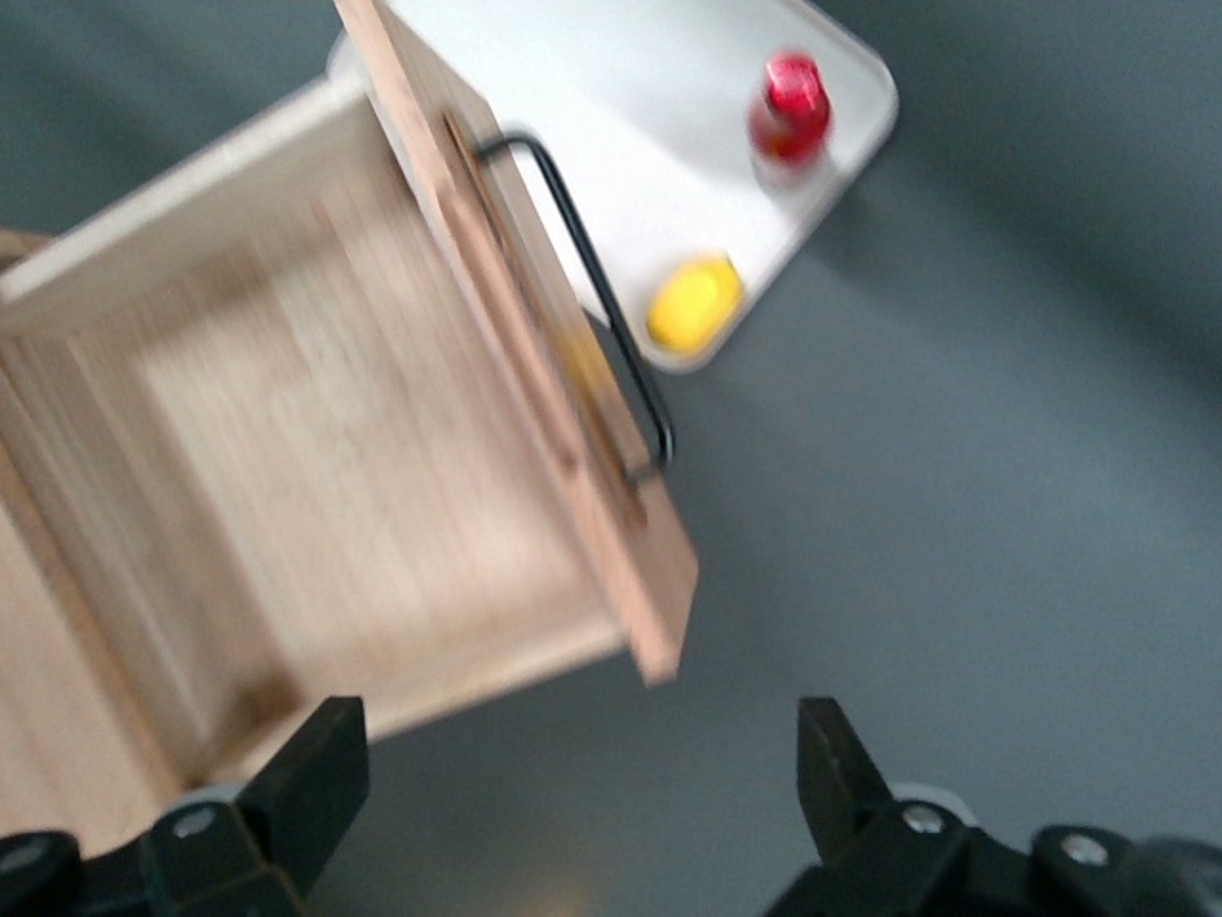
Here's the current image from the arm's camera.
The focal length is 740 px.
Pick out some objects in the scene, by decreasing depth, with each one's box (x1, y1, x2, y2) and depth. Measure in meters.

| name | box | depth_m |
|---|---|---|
| white tray | [391, 0, 897, 373] | 0.561 |
| yellow block | [647, 256, 743, 355] | 0.542 |
| red bottle | [748, 52, 831, 183] | 0.456 |
| wooden drawer | [0, 0, 695, 852] | 0.404 |

